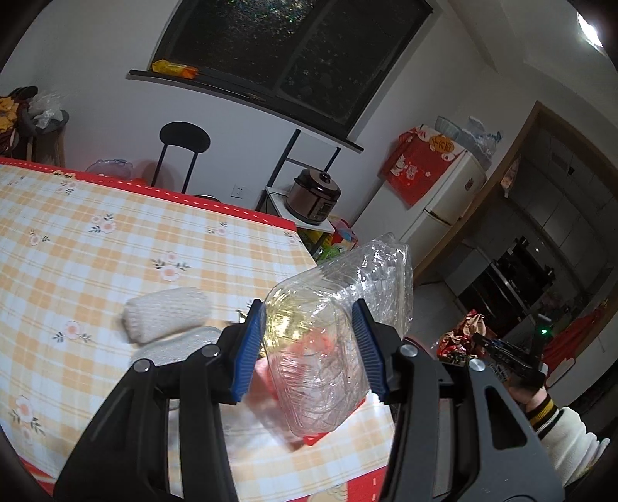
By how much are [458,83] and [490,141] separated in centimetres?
68.2

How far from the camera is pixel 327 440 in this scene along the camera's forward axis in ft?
0.884

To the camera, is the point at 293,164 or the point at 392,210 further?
the point at 392,210

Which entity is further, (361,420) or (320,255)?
(320,255)

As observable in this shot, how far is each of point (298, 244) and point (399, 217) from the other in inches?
47.07

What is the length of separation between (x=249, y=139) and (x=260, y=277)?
108.2 cm

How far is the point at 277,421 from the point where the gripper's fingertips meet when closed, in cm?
25.7

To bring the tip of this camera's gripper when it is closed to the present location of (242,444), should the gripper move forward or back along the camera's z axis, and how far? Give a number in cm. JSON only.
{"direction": "forward", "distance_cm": 9.0}

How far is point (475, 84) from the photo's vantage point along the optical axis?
1.397 meters

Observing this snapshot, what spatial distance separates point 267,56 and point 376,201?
1.302 meters

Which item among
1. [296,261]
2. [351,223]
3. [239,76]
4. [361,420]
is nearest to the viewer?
[361,420]

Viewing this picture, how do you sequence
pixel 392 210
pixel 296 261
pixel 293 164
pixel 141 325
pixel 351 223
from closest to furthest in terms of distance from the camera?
pixel 141 325 → pixel 296 261 → pixel 293 164 → pixel 392 210 → pixel 351 223

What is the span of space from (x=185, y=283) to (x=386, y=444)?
43.7cm

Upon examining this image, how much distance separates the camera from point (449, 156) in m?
1.284

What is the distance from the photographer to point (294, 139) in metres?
1.379

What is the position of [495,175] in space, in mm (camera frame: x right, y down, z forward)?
(1479, -572, 1395)

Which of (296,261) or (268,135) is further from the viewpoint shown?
(268,135)

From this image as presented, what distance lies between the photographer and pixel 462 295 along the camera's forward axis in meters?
2.773

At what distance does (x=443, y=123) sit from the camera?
1345 millimetres

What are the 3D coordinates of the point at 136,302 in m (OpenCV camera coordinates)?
(-0.218, 0.070, 0.238)

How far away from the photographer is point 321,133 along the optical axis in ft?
4.671

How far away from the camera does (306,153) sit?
1.484 meters

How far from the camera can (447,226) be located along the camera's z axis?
1.635 m

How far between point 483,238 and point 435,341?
2049 mm

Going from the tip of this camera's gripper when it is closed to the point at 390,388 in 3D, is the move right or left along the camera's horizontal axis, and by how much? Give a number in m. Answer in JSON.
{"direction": "right", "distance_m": 0.026}

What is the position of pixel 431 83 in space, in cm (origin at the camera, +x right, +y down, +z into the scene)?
(94.7, -126.8, 133.8)

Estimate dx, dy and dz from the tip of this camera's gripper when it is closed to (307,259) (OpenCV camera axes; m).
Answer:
(-0.005, -0.005, 0.461)
